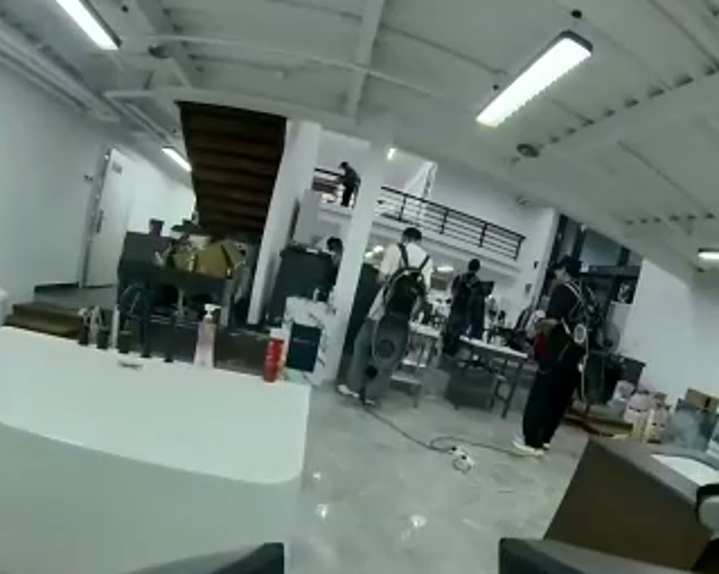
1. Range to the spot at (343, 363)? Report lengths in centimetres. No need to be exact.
~361 cm
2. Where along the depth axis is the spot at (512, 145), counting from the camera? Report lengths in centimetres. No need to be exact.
~348 cm
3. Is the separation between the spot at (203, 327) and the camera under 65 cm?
No
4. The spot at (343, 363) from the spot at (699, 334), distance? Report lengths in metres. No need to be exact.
~5.54 m
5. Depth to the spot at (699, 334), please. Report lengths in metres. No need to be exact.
~3.89 m
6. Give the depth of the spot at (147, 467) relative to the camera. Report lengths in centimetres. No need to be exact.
~60 cm
